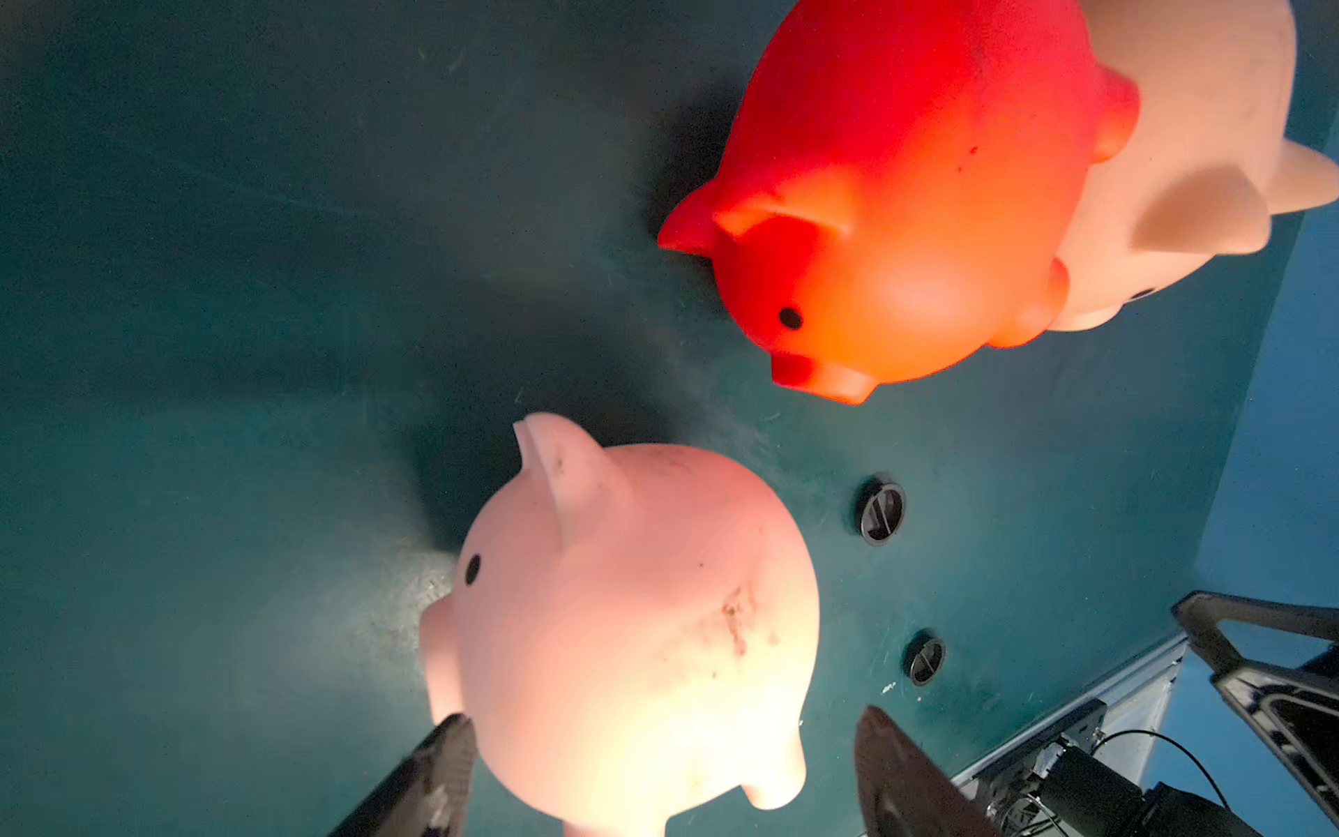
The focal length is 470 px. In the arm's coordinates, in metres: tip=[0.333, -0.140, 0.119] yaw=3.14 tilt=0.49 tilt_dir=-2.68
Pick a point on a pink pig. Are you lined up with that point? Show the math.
Pink pig: pixel (621, 635)
Spot straight below the gripper: (641, 659)
Error right in the image ~ -0.003 m
Error up in the image ~ 0.005 m
Image right, in the arm's axes = (cos(yaw), sin(yaw)) = (cos(3.14), sin(3.14)) = (-1.000, 0.002)
Image up, in the arm's axes = (-sin(yaw), cos(yaw)) = (-0.002, -1.000)
Move = error right * image right + error up * image up = -0.003 * (-1.000, 0.002) + 0.005 * (-0.002, -1.000) = (0.003, -0.005) m
Target = tip + move = (0.333, -0.140) + (0.003, -0.005) = (0.336, -0.145) m
Distance to move = sqrt(0.003**2 + (-0.005)**2) = 0.006 m
Lined up (within 0.02 m)? 0.006 < 0.02, so yes
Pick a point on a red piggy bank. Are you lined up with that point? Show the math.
Red piggy bank: pixel (927, 123)
Spot straight below the gripper: (641, 659)
Error right in the image ~ 0.071 m
Error up in the image ~ 0.110 m
Image right, in the arm's axes = (cos(yaw), sin(yaw)) = (cos(3.14), sin(3.14)) = (-1.000, 0.002)
Image up, in the arm's axes = (-sin(yaw), cos(yaw)) = (-0.002, -1.000)
Move = error right * image right + error up * image up = 0.071 * (-1.000, 0.002) + 0.110 * (-0.002, -1.000) = (-0.071, -0.110) m
Target = tip + move = (0.333, -0.140) + (-0.071, -0.110) = (0.262, -0.250) m
Distance to move = sqrt((-0.071)**2 + (-0.110)**2) = 0.131 m
Lined up (within 0.02 m)? 0.131 >= 0.02, so no
